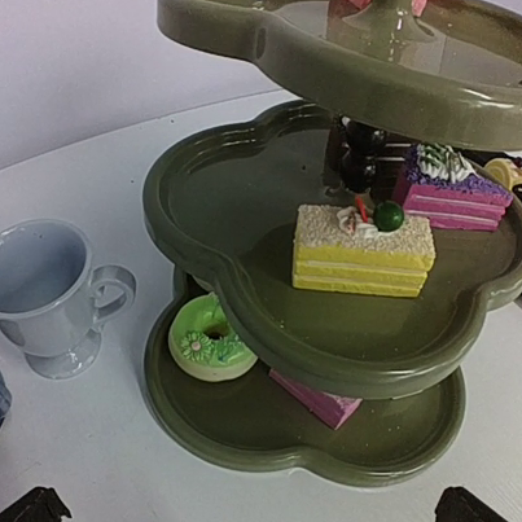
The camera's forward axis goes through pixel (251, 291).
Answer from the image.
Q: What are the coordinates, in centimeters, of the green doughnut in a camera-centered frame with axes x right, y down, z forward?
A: (-2.9, 3.3, 32.2)
